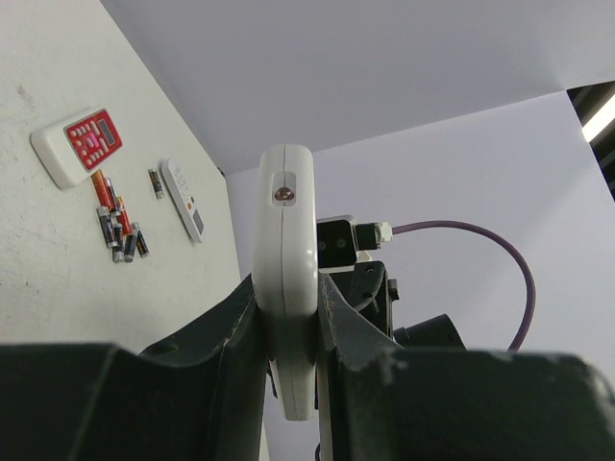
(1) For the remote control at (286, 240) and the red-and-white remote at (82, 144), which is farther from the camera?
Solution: the red-and-white remote
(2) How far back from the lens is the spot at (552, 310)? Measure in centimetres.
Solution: approx. 79.6 cm
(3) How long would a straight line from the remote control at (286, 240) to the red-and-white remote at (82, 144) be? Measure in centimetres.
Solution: approx. 34.3 cm
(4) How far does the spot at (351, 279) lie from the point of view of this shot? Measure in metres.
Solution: approx. 0.292 m
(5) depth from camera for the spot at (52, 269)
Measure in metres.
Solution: approx. 0.302 m
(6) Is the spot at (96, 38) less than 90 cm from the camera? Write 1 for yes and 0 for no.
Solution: 1
